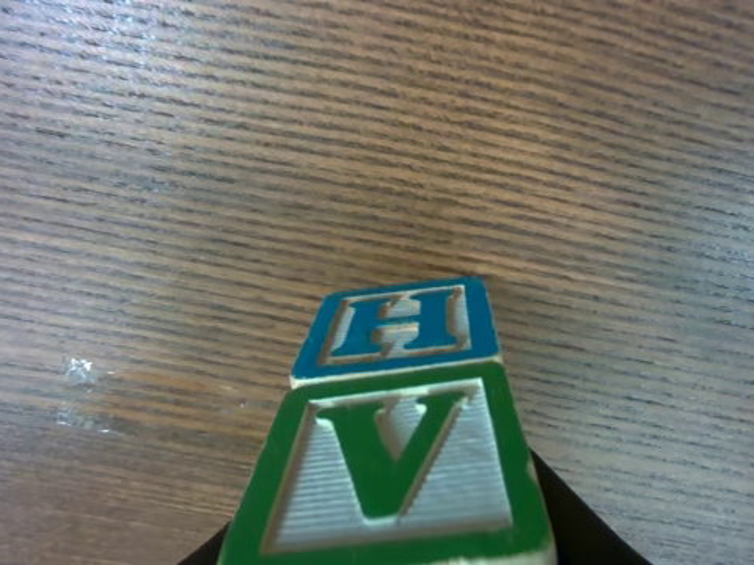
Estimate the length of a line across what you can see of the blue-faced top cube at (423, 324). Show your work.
Physical size ≈ 2.9 cm
Endpoints: (306, 341), (491, 315)
Size in the image = √((491 − 306)² + (341 − 315)²) = 187 px
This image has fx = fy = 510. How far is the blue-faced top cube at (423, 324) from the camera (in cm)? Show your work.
Depth = focal length × physical size ÷ size in the image = 510 × 2.9 ÷ 187 = 7.9 cm
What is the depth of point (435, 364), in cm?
6.9
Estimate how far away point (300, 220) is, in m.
0.093
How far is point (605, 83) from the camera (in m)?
0.083
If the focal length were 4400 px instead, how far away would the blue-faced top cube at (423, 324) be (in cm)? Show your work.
Depth = focal length × physical size ÷ size in the image = 4400 × 2.9 ÷ 187 = 68.2 cm
